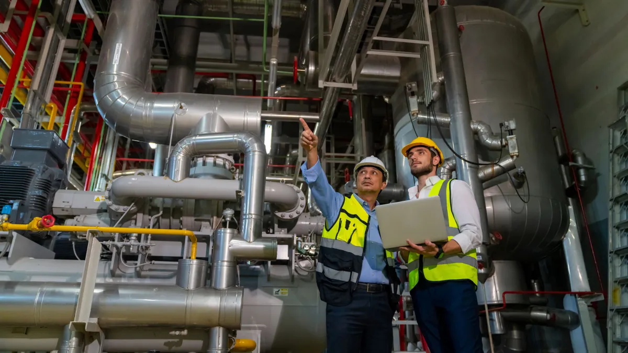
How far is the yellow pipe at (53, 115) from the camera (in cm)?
456.2
